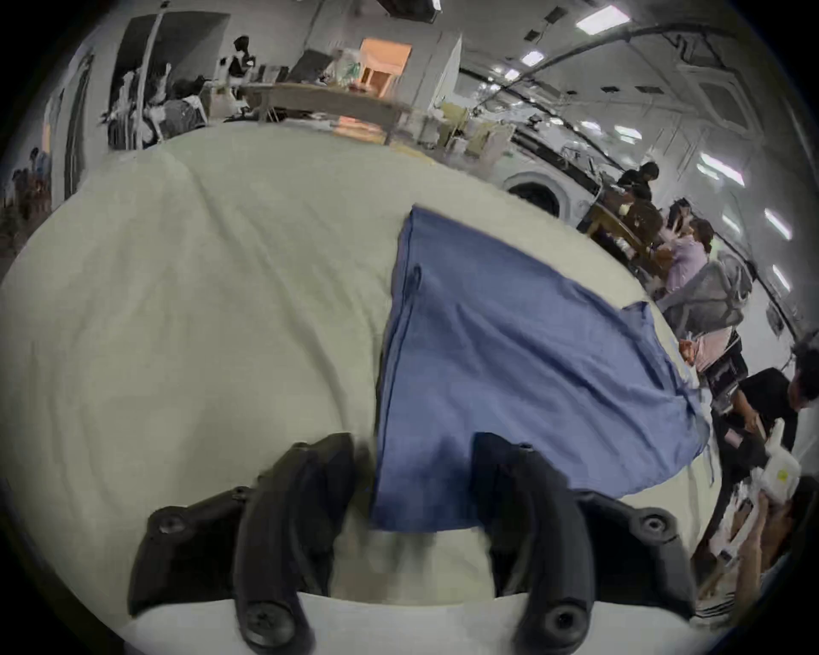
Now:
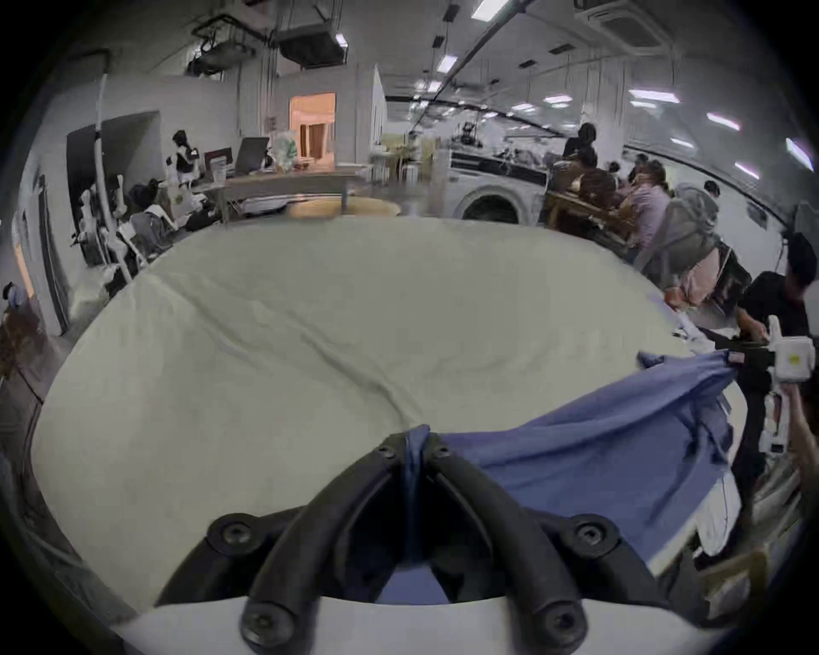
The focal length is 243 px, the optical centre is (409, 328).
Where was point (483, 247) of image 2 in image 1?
[527, 221]
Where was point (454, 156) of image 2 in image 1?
[516, 132]
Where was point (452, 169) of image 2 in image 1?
[510, 144]
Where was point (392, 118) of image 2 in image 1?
[458, 91]
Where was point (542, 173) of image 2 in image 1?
[596, 183]
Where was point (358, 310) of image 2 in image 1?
[379, 215]
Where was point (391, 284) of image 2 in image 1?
[425, 207]
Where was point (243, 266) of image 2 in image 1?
[261, 151]
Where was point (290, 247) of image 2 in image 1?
[319, 150]
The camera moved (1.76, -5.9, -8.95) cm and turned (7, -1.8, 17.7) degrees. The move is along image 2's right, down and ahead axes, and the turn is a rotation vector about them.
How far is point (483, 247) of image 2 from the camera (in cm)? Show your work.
In image 1: (527, 221)
Lens distortion: too large to triangulate
Depth by eye ≈ 66.9 cm
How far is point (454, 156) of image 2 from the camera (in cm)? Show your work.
In image 1: (516, 132)
Lens distortion: too large to triangulate
Depth by eye ≈ 100.7 cm
